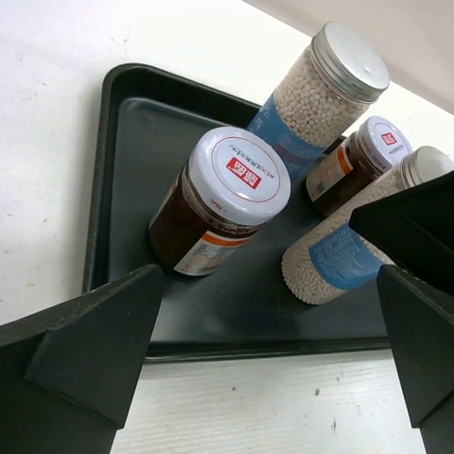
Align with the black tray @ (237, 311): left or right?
left

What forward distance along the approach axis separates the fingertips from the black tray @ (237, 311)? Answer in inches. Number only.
2

